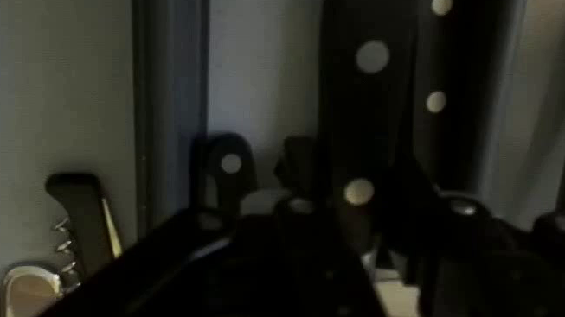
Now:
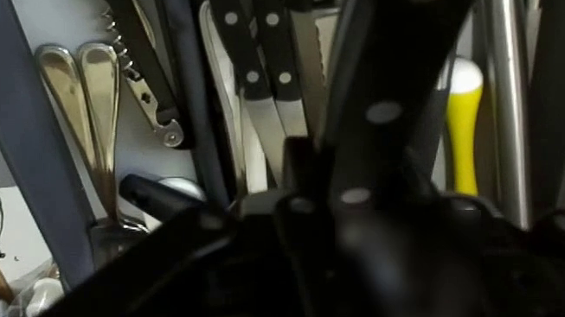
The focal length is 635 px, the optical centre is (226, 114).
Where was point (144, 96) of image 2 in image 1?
out of view
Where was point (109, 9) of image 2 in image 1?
[67, 221]
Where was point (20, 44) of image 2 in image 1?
out of view
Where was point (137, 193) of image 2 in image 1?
out of view
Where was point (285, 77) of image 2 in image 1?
out of view
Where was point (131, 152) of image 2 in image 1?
out of view
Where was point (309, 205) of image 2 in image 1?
on the gripper
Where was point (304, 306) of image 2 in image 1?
on the gripper
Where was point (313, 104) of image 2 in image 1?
out of view
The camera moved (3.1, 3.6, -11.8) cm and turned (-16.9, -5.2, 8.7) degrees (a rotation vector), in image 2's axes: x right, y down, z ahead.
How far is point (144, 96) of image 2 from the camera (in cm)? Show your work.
Same point in image 1: out of view, so can't triangulate
Estimated depth ≈ 39.5 cm
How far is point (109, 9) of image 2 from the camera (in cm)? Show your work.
Same point in image 1: (67, 221)
Lens distortion: small
With the camera's turn undone = (67, 221) rotated by (16.9, 5.2, -8.7) degrees = (132, 51)
Shift in y = 51 − 9 = 42 px
Pixels from centre = 51 − 114 = -63 px
Depth = (focal length × move down − pixels from centre × move ahead) / shift = (635 × 3.6 − (-63) × (-11.8)) / 42 = (2286 − 743.4) / 42 = 1542.6 / 42 = 36.7 cm
